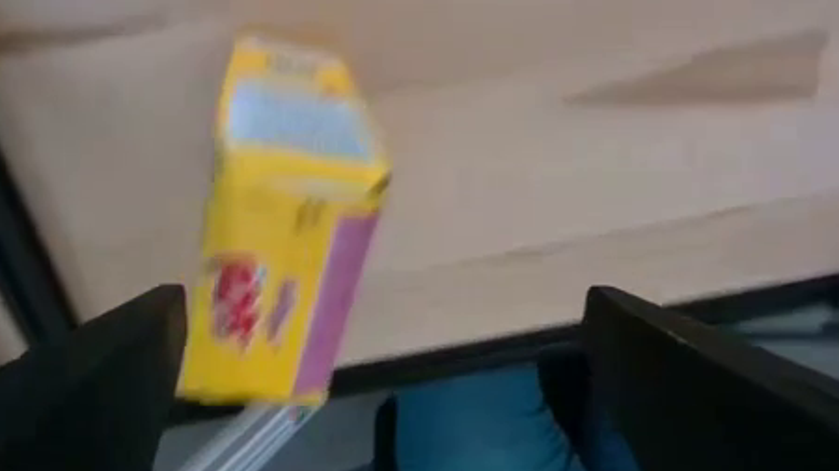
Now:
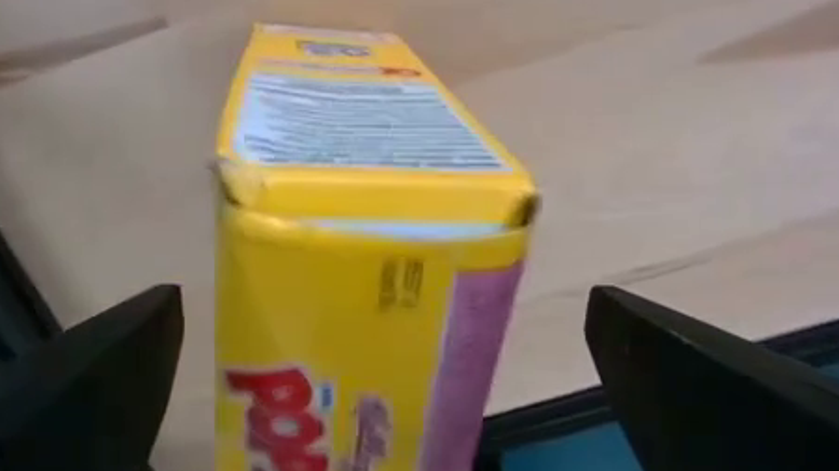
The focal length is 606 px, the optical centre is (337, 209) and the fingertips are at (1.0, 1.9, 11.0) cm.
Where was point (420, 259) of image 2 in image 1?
[319, 206]
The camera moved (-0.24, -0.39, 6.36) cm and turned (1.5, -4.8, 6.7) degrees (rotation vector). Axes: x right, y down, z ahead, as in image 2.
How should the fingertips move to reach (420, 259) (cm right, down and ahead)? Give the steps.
Match in image 1: (319, 206)
Lens distortion: small
With the camera's turn undone = (319, 206) rotated by (-1.5, 4.8, -6.7) degrees = (370, 221)
Parallax in x = 370 - 420 = -50 px
Pixels from centre = 370 - 337 = 33 px
Depth = (focal length * move right - pixels from centre * move ahead) / parallax = (606 * (-0.24) - 33 * 6.36) / (-50) = (-145.44 - 209.88) / (-50) = -355.32 / (-50) = 7.1 cm
Right of the camera = (x - centre x) * depth / focal length = (420 - 337) * 7.1 / 606 = 1.0 cm
Down from the camera = (y - centre y) * depth / focal length = (259 - 209) * 7.1 / 606 = 0.6 cm
Offset = (right, down, depth) - fingertips = (1.0, 0.6, 7.1) - (1.0, 1.9, 11.0) = (0.0, -1.3, -3.9) cm
Between the fingers? no
